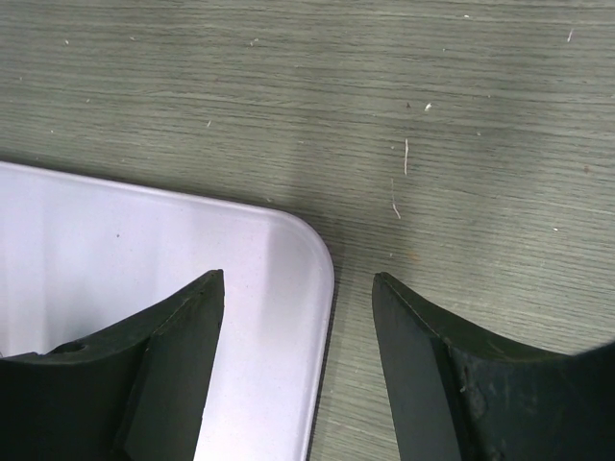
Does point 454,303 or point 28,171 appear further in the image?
point 28,171

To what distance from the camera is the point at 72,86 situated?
0.729ft

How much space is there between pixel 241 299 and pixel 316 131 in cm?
10.0

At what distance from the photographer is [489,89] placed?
0.556 ft

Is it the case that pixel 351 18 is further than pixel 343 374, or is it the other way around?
pixel 343 374

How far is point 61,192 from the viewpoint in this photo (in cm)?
23.2

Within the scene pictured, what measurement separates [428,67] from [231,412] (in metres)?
0.216

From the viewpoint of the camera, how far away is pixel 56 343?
25.1cm

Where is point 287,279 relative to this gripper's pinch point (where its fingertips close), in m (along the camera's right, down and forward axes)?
(-0.006, 0.006, 0.054)

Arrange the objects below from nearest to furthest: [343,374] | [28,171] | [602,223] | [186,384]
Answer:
[186,384], [602,223], [343,374], [28,171]

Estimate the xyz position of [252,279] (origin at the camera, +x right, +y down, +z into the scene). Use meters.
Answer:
(-0.028, 0.024, 0.208)

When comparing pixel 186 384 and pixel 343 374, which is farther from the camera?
pixel 343 374

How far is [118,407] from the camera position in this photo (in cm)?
6.6

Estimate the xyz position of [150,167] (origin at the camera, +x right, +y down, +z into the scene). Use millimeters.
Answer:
(-88, -39, 217)

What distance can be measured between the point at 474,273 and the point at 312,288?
0.081m

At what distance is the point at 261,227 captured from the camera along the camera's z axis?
203 mm

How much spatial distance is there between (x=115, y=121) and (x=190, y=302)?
0.159 meters

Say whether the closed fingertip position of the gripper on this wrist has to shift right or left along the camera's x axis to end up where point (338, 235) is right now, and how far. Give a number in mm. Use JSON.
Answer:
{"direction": "right", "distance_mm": 21}

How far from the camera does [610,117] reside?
0.160 meters

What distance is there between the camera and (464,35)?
169 mm

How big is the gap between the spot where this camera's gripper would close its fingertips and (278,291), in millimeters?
59

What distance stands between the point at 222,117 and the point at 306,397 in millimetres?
160

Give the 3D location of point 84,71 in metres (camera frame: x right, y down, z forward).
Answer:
(-0.128, -0.096, 0.219)

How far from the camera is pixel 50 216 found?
23.6 centimetres

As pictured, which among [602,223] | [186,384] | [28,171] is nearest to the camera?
[186,384]

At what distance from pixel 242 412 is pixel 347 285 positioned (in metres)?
0.101

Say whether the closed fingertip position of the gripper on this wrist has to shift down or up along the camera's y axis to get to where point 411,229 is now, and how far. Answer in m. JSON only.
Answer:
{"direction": "up", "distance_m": 0.021}
